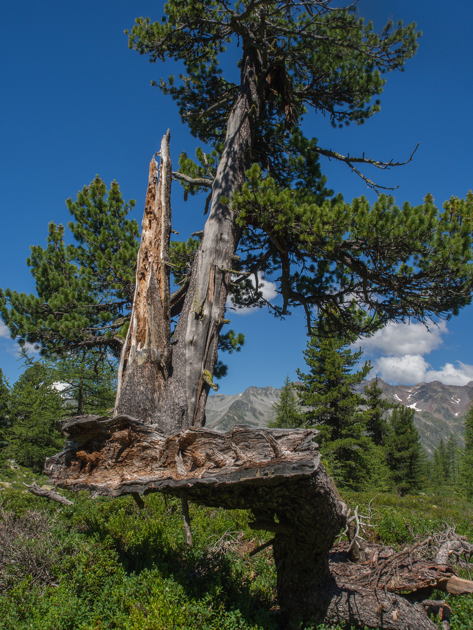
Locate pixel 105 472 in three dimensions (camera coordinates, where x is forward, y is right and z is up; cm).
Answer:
(363, -141, -168)

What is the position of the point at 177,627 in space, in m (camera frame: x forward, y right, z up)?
(2.74, -0.47, -2.53)

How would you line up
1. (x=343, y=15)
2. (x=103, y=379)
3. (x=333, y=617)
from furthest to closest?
1. (x=103, y=379)
2. (x=343, y=15)
3. (x=333, y=617)

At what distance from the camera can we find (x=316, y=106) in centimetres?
758

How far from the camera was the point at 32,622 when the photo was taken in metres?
2.88

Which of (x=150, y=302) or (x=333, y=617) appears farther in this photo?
(x=150, y=302)

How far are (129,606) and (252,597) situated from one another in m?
1.31

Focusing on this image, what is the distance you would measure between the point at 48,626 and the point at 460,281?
618cm

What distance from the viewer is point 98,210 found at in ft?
24.5

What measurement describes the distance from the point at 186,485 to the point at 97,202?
258 inches

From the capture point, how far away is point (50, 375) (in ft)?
47.0

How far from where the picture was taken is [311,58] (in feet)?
21.9

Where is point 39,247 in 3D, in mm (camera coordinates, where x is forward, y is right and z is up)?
(7344, -4262, 1456)

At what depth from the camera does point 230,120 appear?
251 inches

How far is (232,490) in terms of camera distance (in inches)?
114

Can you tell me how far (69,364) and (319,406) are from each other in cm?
1598

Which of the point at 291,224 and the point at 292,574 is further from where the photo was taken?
the point at 291,224

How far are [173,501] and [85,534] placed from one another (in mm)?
3123

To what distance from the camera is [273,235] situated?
18.2 ft

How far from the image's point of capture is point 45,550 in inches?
159

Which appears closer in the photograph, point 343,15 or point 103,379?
point 343,15

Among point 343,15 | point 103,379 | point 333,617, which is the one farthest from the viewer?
point 103,379

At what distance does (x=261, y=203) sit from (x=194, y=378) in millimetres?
2772
